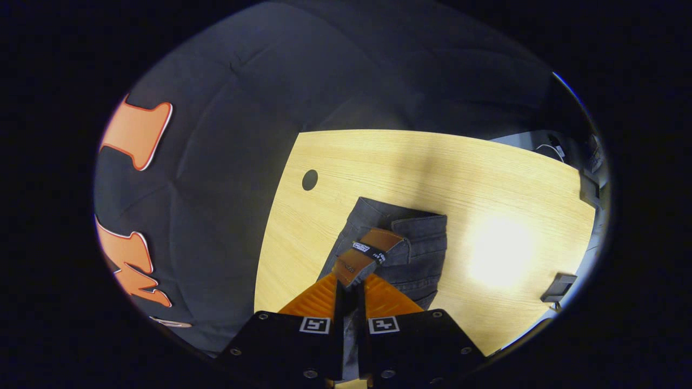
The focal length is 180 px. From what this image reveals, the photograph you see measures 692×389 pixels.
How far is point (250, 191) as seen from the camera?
0.385 m

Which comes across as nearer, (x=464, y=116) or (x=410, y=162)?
(x=410, y=162)

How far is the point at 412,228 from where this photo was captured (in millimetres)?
233

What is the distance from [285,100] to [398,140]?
306 millimetres

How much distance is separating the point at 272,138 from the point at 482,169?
1.502 feet

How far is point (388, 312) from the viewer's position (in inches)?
2.88

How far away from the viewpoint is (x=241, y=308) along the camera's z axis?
43.5cm

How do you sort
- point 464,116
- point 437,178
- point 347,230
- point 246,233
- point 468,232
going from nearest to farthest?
point 468,232 < point 437,178 < point 347,230 < point 246,233 < point 464,116

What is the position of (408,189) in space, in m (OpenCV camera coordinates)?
(0.102, -0.018, 0.274)

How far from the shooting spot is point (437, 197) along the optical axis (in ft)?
0.798

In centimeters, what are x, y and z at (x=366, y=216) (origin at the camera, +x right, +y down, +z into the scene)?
(3.4, 3.5, 29.9)

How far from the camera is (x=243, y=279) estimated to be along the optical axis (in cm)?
41.8

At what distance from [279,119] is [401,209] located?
0.375 m

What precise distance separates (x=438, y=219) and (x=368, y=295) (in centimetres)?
18.3

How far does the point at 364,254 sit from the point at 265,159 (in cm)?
38.8

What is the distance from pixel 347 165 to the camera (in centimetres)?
36.1

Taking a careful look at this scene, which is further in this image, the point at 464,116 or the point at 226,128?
the point at 464,116

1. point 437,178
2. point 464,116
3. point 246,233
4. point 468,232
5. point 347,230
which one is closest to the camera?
point 468,232

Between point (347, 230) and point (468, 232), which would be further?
point (347, 230)

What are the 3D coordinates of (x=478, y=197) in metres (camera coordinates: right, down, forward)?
(0.195, -0.002, 0.205)

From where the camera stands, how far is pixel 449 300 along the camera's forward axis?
187mm

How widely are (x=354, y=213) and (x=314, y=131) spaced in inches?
13.45

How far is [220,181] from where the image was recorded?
0.991 ft
